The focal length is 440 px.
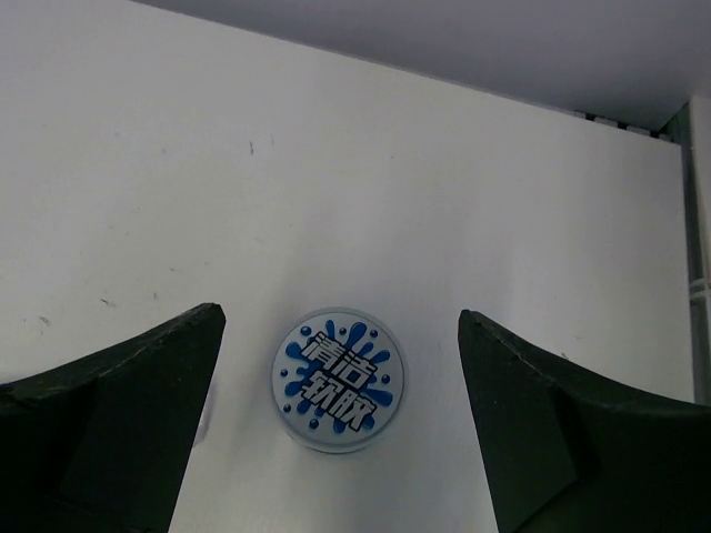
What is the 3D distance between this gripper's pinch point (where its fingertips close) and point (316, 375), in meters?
0.052

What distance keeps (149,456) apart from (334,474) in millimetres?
156

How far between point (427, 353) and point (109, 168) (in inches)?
10.17

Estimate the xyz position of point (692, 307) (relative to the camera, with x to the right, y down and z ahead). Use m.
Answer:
(0.236, 0.026, 0.302)

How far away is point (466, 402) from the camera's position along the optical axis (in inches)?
10.18

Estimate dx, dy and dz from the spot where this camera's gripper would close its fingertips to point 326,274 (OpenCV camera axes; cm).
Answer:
(-1.3, -1.4, 13.8)

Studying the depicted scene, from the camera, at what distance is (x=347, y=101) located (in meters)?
0.356

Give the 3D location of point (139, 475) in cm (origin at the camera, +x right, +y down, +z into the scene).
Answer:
(-4.8, 4.6, 9.7)

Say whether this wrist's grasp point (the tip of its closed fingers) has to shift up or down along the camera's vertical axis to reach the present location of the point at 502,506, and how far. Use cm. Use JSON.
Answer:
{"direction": "down", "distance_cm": 4.2}

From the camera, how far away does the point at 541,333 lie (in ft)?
0.920

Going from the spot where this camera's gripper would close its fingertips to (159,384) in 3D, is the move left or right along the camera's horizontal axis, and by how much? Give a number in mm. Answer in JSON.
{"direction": "left", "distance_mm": 42}

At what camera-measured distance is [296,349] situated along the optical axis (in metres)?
0.195

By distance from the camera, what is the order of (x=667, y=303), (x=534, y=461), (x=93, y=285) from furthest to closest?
(x=667, y=303)
(x=93, y=285)
(x=534, y=461)

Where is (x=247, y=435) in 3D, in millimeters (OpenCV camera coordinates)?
(-60, 92, 242)

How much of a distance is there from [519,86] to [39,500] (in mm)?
449

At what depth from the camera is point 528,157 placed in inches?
13.52

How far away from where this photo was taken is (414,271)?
293mm

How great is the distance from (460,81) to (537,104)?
2.96 inches

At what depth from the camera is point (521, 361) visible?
0.097 m

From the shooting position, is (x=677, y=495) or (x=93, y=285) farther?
(x=93, y=285)

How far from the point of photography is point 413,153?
0.337 meters

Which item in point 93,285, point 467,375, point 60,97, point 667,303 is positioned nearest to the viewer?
point 467,375

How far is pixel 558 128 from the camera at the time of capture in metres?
0.360

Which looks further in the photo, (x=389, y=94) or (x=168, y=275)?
(x=389, y=94)

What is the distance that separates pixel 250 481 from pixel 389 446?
78 millimetres

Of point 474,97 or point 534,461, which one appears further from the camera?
point 474,97

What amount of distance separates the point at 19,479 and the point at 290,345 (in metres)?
0.134
